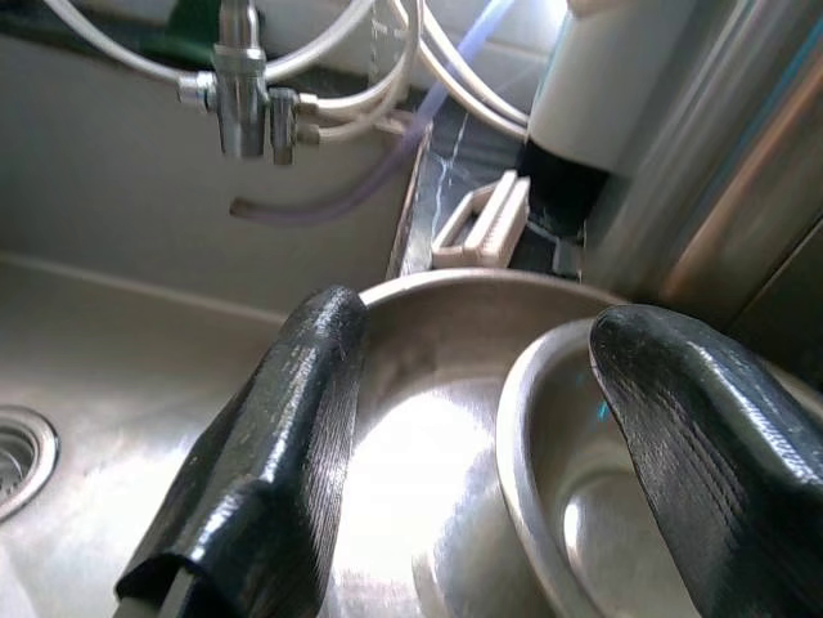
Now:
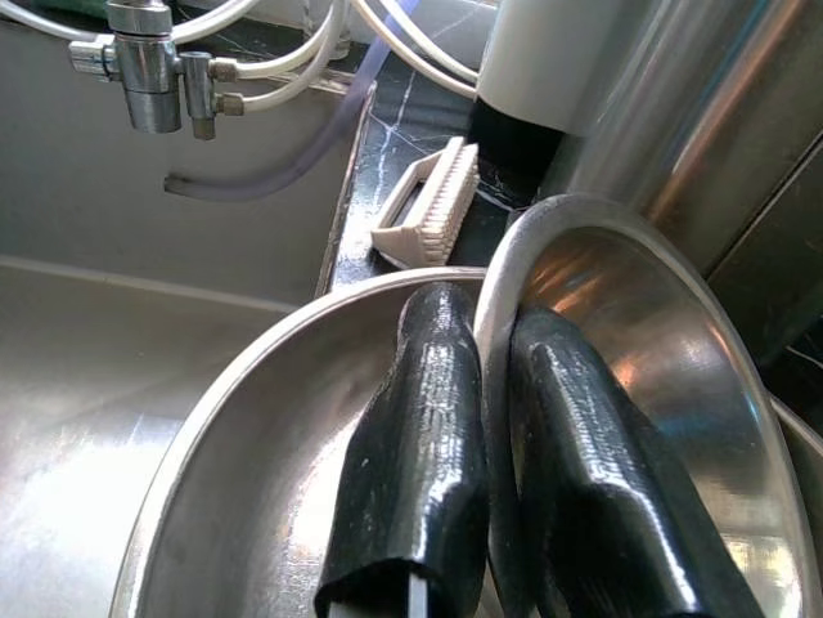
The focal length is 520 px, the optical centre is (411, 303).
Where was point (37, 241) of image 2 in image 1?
[110, 256]
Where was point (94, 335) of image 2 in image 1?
[153, 345]
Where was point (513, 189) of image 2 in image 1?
[560, 222]
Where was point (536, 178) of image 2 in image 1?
[583, 211]
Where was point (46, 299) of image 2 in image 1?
[113, 310]
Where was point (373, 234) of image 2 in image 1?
[433, 253]
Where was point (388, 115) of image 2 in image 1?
[444, 152]
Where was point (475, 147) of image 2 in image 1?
[527, 182]
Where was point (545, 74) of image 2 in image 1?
[595, 118]
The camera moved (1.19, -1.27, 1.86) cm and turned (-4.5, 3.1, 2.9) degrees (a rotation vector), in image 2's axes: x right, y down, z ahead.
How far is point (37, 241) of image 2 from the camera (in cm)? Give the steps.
Match in image 1: (110, 256)
Lens distortion: small
Corrected for the turn = (110, 256) rotated by (4.5, -3.1, -2.9) degrees = (65, 229)
Shift in x = 65 − 37 = 28 px
Pixels from centre = 65 − 411 = -346 px
Depth = (focal length × move right − pixels from centre × move ahead) / shift = (520 × 1.19 − (-346) × 1.86) / 28 = (618.8 − (-643.56)) / 28 = 1262.36 / 28 = 45.1 cm
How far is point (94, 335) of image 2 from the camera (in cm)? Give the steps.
Match in image 1: (153, 345)
Lens distortion: small
Corrected for the turn = (153, 345) rotated by (4.5, -3.1, -2.9) degrees = (120, 319)
Shift in x = 120 − 94 = 26 px
Pixels from centre = 120 − 411 = -291 px
Depth = (focal length × move right − pixels from centre × move ahead) / shift = (520 × 1.19 − (-291) × 1.86) / 26 = (618.8 − (-541.26)) / 26 = 1160.06 / 26 = 44.6 cm
